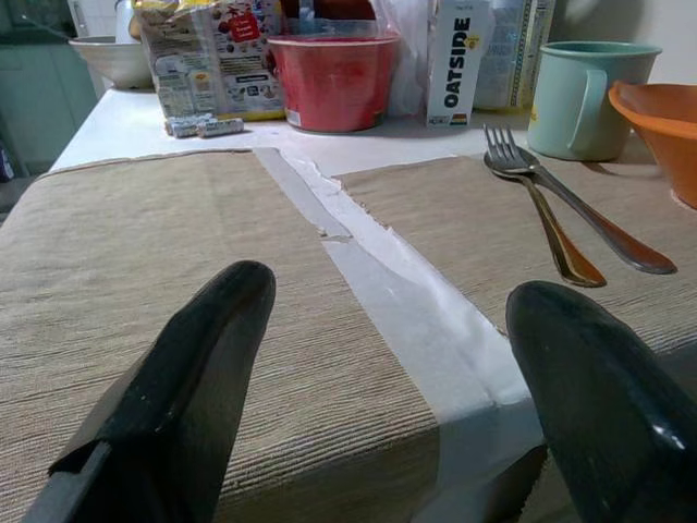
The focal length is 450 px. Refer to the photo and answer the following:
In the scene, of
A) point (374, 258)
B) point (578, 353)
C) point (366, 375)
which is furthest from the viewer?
point (374, 258)

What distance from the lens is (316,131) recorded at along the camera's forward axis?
0.44 metres

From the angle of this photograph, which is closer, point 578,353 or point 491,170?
point 578,353

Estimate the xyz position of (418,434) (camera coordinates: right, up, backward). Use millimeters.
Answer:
(21, -55, -141)

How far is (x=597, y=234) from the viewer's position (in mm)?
249

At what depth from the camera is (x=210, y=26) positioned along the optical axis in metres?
0.44

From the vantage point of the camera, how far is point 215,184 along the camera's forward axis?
1.057 ft

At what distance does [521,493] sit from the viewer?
0.20m

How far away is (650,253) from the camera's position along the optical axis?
23.0 cm

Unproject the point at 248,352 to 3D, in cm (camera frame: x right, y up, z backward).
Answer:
(-2.1, -1.8, -8.9)

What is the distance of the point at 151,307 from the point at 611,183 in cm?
31.0

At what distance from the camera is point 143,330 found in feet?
0.59

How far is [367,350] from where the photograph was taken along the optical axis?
0.560ft

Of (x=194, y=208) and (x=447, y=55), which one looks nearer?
(x=194, y=208)

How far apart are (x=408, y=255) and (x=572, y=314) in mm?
155

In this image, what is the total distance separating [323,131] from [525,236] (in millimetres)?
257

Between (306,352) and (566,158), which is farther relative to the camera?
(566,158)

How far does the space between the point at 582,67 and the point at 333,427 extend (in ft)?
1.04

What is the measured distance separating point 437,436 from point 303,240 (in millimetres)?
137

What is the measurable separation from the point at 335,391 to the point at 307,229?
0.13 metres

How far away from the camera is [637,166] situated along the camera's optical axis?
1.138 feet

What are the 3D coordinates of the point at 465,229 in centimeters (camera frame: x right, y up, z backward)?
(6.6, 1.9, -25.7)

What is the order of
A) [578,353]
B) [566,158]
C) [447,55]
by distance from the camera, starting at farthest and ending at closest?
[447,55] → [566,158] → [578,353]
